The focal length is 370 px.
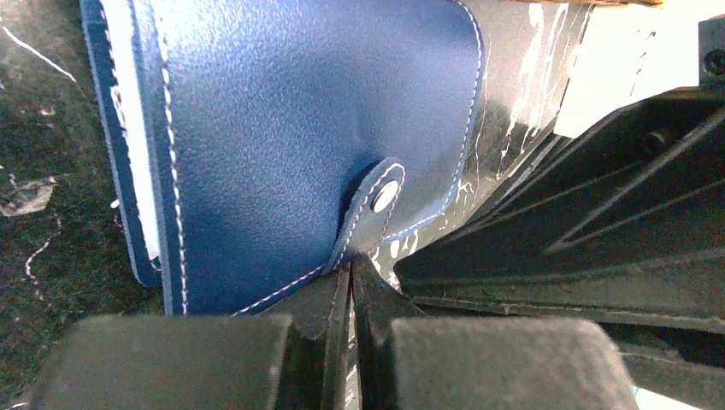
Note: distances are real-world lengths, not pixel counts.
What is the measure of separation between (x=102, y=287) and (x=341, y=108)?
0.227 feet

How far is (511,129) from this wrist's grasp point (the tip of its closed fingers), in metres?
0.159

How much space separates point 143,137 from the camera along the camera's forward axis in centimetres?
6.9

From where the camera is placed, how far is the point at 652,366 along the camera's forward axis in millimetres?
67

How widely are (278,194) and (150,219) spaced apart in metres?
0.028

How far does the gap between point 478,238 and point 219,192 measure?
2.30 inches

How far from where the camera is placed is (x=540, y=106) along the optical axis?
0.889 ft

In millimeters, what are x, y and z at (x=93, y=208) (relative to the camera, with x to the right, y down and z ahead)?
(-55, 0, 76)

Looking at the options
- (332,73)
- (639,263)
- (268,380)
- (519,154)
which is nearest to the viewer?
(268,380)

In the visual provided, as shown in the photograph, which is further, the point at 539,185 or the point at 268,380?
the point at 539,185

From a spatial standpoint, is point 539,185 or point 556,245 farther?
point 539,185

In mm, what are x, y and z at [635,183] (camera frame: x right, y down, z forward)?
(56, -5, 73)

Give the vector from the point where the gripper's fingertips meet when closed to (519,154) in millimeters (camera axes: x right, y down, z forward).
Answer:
(127, -59, 130)

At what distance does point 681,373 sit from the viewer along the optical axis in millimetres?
65

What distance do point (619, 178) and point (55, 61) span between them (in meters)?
0.118

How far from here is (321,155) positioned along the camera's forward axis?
0.089 meters

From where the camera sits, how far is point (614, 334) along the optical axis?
7.1 centimetres

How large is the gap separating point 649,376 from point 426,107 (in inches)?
3.43

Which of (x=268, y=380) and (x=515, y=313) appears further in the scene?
(x=515, y=313)

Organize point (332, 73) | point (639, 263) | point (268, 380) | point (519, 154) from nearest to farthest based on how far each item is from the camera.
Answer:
point (268, 380) → point (639, 263) → point (332, 73) → point (519, 154)

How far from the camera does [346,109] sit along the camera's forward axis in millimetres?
90

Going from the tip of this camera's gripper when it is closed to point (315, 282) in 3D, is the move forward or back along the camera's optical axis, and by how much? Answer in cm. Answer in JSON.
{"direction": "back", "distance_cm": 4.9}

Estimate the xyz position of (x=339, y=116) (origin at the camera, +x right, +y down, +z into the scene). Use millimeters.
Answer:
(-4, -22, 89)

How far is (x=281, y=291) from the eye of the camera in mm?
96

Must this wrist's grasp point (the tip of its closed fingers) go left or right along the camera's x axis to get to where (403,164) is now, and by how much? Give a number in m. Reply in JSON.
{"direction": "right", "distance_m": 0.018}

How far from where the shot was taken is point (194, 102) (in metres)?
0.061
